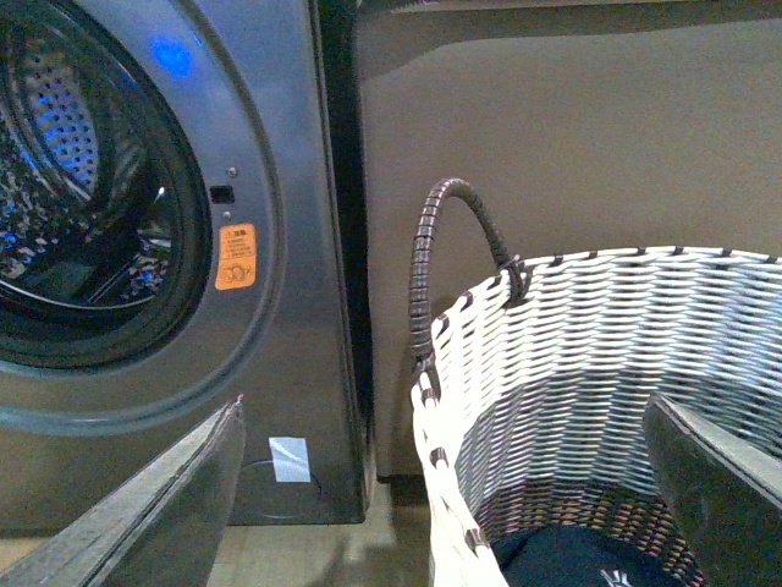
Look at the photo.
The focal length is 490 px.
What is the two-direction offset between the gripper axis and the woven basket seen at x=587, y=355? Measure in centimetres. right: 16.8 cm, then down: 19.4 cm
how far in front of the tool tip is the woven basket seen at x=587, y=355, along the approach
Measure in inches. about 11.0 in
